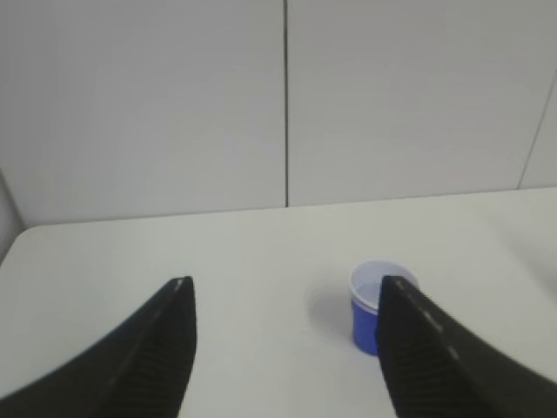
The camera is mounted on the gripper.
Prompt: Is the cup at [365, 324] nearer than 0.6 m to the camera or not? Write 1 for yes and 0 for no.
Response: 1

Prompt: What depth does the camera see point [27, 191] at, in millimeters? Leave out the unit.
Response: 611

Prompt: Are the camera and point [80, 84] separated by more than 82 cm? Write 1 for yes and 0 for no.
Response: 0

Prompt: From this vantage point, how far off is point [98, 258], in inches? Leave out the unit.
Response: 22.9

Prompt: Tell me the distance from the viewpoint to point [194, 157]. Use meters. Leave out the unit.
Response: 0.615

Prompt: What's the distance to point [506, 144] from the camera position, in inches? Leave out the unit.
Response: 26.7

